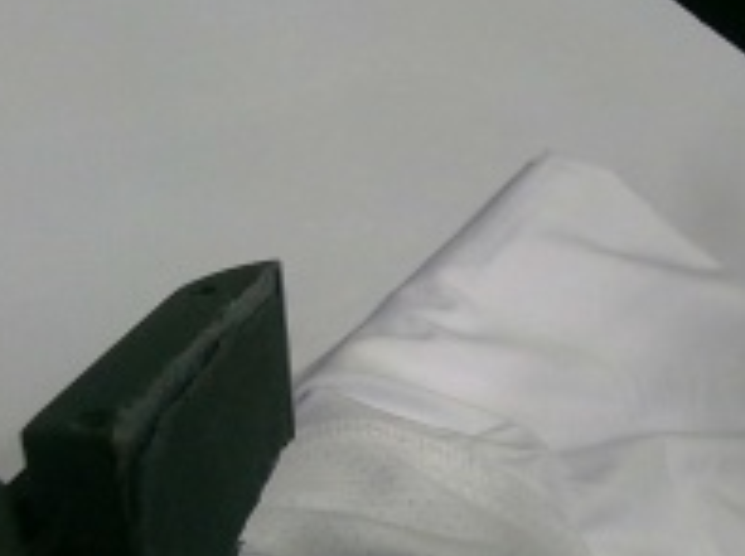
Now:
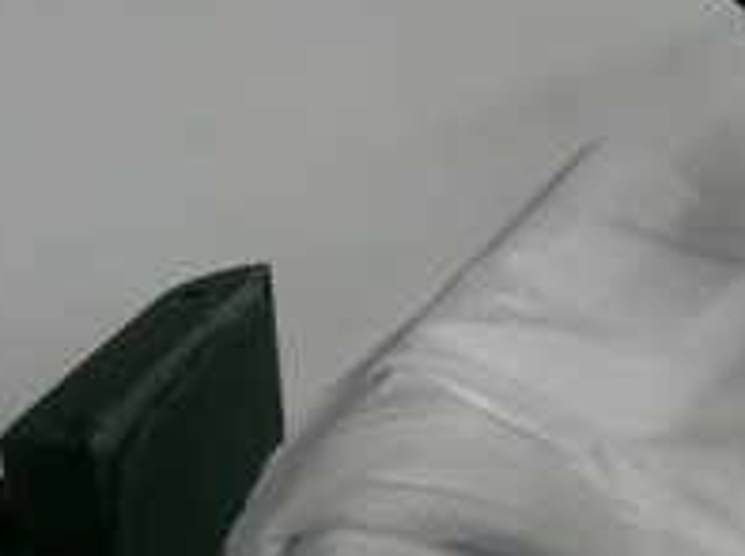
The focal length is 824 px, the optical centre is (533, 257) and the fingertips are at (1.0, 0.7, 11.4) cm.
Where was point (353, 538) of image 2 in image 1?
out of view
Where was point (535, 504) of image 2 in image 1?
[448, 525]
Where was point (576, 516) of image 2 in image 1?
[492, 536]
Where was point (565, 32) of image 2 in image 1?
[515, 49]
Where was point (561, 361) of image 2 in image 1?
[497, 376]
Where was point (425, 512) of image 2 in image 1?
[330, 538]
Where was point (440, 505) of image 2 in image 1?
[345, 529]
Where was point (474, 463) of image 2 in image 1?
[388, 483]
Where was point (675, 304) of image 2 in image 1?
[619, 315]
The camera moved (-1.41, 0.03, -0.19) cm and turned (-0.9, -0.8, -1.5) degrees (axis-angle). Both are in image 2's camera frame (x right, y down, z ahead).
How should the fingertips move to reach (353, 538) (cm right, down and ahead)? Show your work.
In image 1: out of view, so can't triangulate
Depth ≈ 13.0 cm
Right of the camera = (x − centre x) × depth ÷ focal length = (353 − 533) × 13.0 ÷ 824 = -2.8 cm
Down from the camera = (y − centre y) × depth ÷ focal length = (538 − 257) × 13.0 ÷ 824 = 4.4 cm
From the fingertips = (right, down, depth) − fingertips = (-2.8, 4.4, 13.0) − (1.0, 0.7, 11.4) = (-3.8, 3.7, 1.6) cm
Is that point where the fingertips would close? no
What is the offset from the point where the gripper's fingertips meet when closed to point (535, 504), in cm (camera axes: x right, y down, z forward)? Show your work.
In image 1: (448, 525)
Lens distortion: small
Corrected for the turn = (448, 525) rotated by (0.9, 0.8, 1.5) degrees = (453, 508)
Shift in x = 453 − 535 = -82 px
Pixels from centre = 453 − 533 = -80 px
Depth = (focal length × move right − pixels from centre × move ahead) ÷ shift = (824 × (-1.41) − (-80) × (-0.19)) ÷ (-82) = (-1161.84 − 15.2) ÷ (-82) = -1177.04 ÷ (-82) = 14.4 cm
Right of the camera = (x − centre x) × depth ÷ focal length = (535 − 533) × 14.4 ÷ 824 = 0.0 cm
Down from the camera = (y − centre y) × depth ÷ focal length = (504 − 257) × 14.4 ÷ 824 = 4.3 cm
From the fingertips = (right, down, depth) − fingertips = (0.0, 4.3, 14.4) − (1.0, 0.7, 11.4) = (-1.0, 3.6, 3.0) cm
Is that point where the fingertips would close? no
